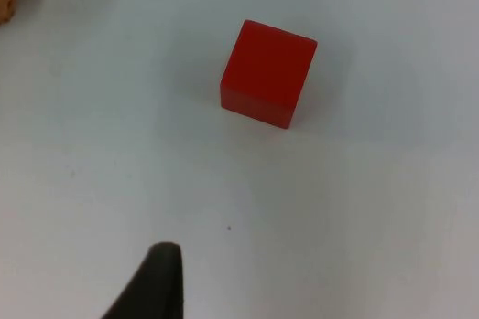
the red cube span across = 4.9 cm
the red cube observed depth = 34.1 cm
